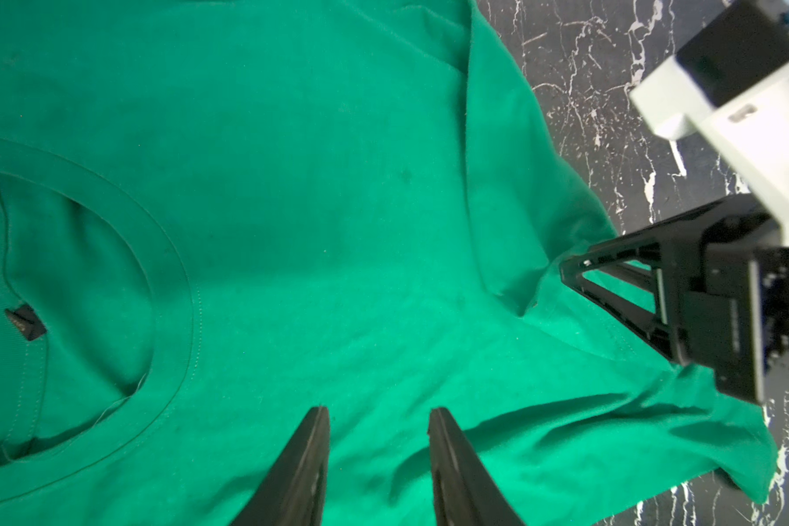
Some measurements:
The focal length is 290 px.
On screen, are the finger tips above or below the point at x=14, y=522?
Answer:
above
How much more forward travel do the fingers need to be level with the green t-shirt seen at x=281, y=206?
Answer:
around 0.12 m
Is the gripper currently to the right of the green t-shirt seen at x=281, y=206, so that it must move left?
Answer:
yes
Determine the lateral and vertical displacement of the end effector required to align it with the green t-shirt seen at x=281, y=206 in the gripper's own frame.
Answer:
0.07 m left, 0.03 m up
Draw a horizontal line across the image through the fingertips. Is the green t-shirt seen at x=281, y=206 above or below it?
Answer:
above
